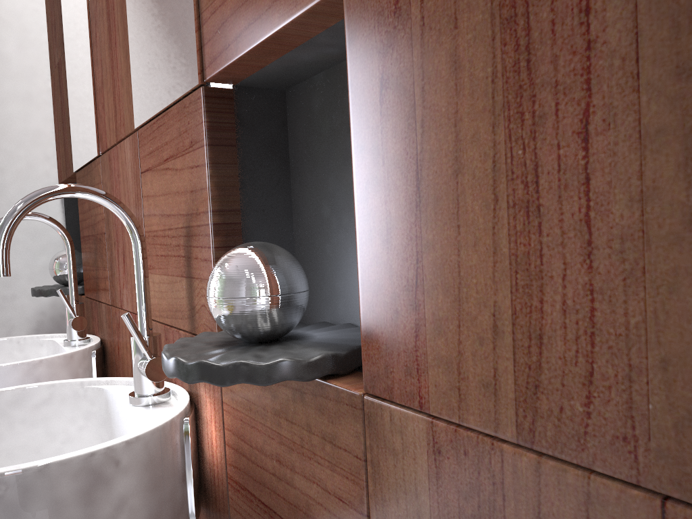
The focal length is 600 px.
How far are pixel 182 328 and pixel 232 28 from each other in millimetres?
428

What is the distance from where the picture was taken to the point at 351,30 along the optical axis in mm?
457

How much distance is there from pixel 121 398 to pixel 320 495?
0.45m

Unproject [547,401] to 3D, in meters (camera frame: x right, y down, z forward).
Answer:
(0.11, 0.08, 0.33)

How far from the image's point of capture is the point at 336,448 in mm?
520

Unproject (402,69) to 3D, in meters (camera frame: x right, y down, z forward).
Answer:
(0.04, -0.13, 0.41)

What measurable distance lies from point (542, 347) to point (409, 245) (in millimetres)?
124

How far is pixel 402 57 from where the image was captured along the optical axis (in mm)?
409

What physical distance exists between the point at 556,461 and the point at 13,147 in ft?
5.96

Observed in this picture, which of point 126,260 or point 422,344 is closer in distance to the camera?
point 422,344

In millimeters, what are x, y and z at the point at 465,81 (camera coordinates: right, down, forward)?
(72, -107, 361)

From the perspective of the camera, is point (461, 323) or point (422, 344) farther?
point (422, 344)

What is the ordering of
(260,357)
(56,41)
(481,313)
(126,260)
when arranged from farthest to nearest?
(56,41), (126,260), (260,357), (481,313)

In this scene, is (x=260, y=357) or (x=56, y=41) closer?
(x=260, y=357)

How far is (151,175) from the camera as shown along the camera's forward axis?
0.95m

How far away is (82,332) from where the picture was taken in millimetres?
1380

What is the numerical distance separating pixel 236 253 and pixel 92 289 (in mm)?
993

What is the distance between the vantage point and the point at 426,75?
0.39 meters

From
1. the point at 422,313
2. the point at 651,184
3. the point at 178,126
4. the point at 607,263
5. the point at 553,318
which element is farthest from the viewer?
the point at 178,126

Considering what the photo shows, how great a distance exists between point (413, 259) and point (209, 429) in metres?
0.50

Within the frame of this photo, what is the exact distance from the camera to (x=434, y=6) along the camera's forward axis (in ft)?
1.24

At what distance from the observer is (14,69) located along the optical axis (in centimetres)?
173

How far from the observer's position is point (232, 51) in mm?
651
